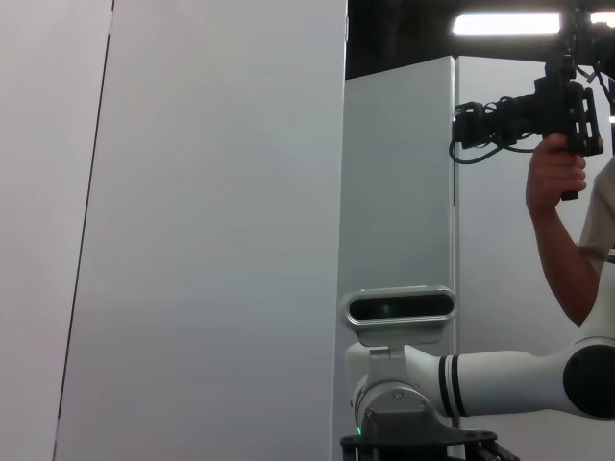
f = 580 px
Operator: Let me know the depth of the bright ceiling lamp located at 504,23. Report lengths in m. Tell me briefly.
Robot: That's 3.402 metres.
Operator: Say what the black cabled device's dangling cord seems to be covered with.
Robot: Black rubber or plastic
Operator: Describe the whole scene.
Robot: Large, plain pale panels fill most of the view, with a dark gap and bright lighting at the upper right. A white robot arm with black bands reaches in from the right, with a rounded camera-like unit above its end. Behind it, a person's raised arm is holding up a black device with cables.
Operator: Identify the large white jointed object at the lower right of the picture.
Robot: It is a white robot arm with black bands.
